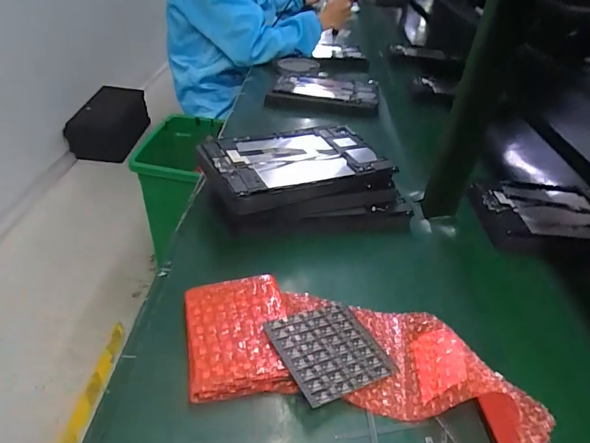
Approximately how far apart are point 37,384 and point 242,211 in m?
0.907

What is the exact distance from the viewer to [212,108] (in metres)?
1.266

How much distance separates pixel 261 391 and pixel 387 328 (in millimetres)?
152

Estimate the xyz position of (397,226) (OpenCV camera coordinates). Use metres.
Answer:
(0.143, 0.007, 0.584)

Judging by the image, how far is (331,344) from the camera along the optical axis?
40.9 centimetres

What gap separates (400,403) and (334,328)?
0.093 m

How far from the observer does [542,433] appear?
1.204 feet

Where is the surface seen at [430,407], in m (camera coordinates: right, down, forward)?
(0.117, 0.161, 0.362)

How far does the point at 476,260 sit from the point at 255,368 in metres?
0.366

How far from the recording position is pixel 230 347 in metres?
0.391

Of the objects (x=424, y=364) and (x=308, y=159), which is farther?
(x=308, y=159)

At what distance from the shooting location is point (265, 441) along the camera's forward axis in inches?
13.49

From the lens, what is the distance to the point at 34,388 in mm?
1045

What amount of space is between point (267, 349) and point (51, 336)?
0.993 meters

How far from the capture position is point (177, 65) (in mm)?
1353

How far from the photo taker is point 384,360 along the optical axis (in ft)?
1.355

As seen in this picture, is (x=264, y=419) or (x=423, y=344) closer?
(x=264, y=419)

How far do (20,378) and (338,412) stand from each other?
101.2 cm

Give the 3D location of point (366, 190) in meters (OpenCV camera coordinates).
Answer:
(0.098, -0.043, 0.574)

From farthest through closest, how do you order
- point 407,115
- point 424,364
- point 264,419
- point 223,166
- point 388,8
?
point 388,8 > point 407,115 > point 223,166 > point 424,364 > point 264,419

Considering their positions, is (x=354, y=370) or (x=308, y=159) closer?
(x=354, y=370)

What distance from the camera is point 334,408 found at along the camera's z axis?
371 mm

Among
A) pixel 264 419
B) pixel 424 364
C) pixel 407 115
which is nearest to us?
pixel 264 419
